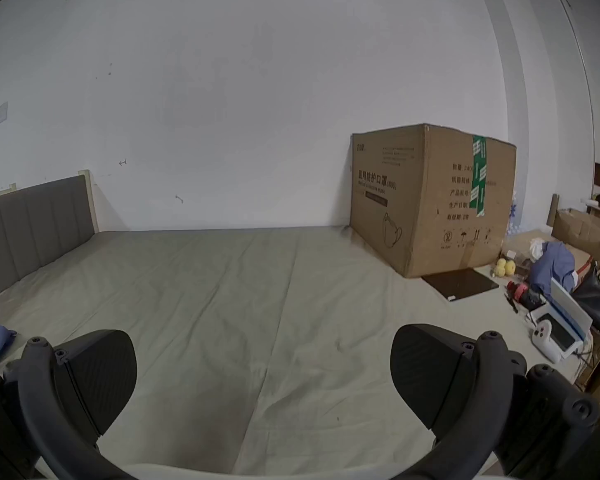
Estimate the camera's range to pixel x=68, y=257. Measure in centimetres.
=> 71.2 centimetres
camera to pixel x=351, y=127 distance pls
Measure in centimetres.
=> 111.7 centimetres
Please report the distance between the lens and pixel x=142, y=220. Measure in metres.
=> 1.118 metres
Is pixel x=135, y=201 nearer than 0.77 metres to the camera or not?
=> No
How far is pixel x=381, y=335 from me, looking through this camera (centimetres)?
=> 50.6 centimetres
